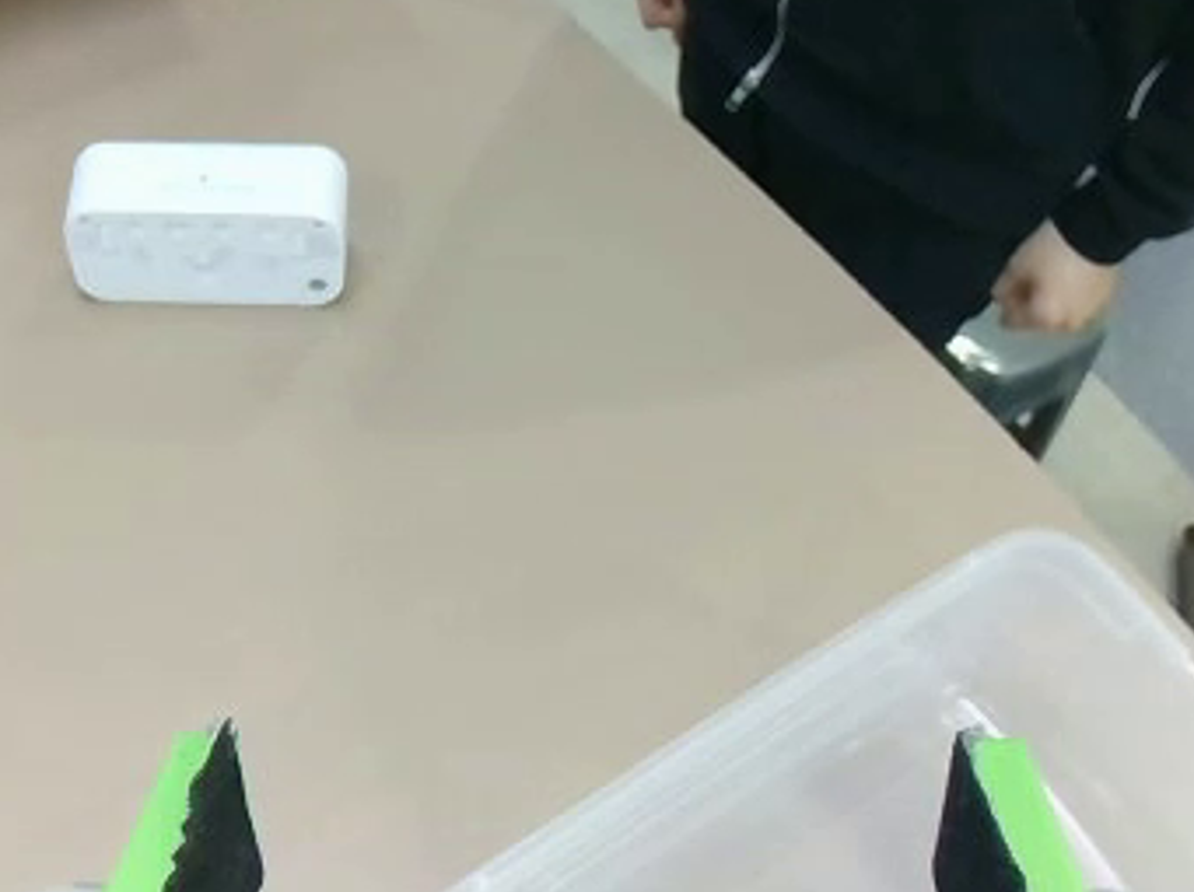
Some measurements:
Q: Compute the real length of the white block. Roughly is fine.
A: That's around 5 inches.
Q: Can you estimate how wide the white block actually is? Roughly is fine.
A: About 3 inches.
